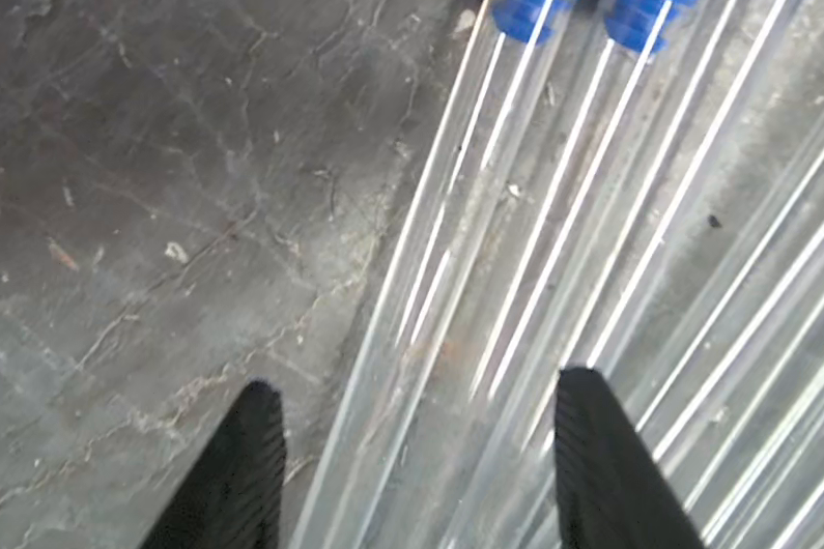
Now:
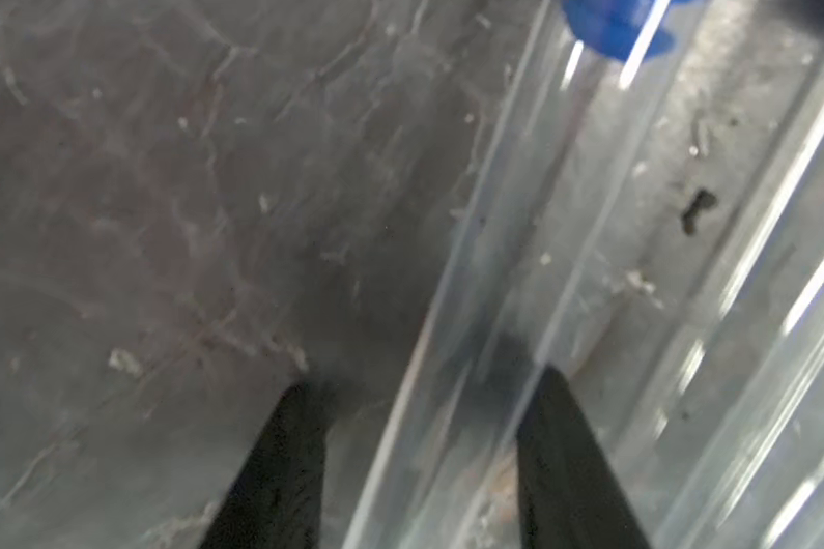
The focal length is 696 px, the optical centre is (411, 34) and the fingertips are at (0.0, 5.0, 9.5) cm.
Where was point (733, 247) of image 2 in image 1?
[563, 162]
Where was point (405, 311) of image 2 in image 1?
[366, 211]
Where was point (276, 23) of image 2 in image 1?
[290, 17]
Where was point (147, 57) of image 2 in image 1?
[210, 38]
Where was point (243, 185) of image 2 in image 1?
[264, 124]
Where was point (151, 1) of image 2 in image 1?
[215, 3]
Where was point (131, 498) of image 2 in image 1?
[171, 361]
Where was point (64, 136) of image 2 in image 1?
[153, 89]
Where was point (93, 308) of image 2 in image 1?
[159, 211]
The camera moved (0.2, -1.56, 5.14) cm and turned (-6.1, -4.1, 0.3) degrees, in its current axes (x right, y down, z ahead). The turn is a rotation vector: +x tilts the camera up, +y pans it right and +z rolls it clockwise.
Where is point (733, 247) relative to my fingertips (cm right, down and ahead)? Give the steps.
In image 1: (563, 162)
Lens distortion: small
Corrected for the turn = (563, 162) rotated by (6.1, 4.1, -0.3) degrees = (614, 87)
Shift in y = 87 - 247 = -160 px
Pixels from centre = 87 - 34 = 53 px
Depth = (focal length · move down - pixels from centre · move ahead) / shift = (696 · (-1.56) - 53 · 5.14) / (-160) = (-1085.76 - 272.42) / (-160) = -1358.18 / (-160) = 8.5 cm
Right of the camera ≈ 3.9 cm
Down from the camera ≈ 2.4 cm
From the fingertips = (right, down, depth) - fingertips = (3.9, 2.4, 8.5) - (0.0, 5.0, 9.5) = (3.9, -2.6, -1.0) cm
Between the fingers? no
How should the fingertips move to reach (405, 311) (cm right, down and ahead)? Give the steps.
In image 1: (366, 211)
Lens distortion: small
Corrected for the turn = (366, 211) rotated by (6.1, 4.1, -0.3) degrees = (417, 134)
Shift in y = 134 - 311 = -177 px
Pixels from centre = 134 - 34 = 100 px
Depth = (focal length · move down - pixels from centre · move ahead) / shift = (696 · (-1.56) - 100 · 5.14) / (-177) = (-1085.76 - 514) / (-177) = -1599.76 / (-177) = 9.0 cm
Right of the camera ≈ -0.1 cm
Down from the camera ≈ 3.4 cm
From the fingertips = (right, down, depth) - fingertips = (-0.1, 3.4, 9.0) - (0.0, 5.0, 9.5) = (-0.1, -1.6, -0.5) cm
Between the fingers? maybe
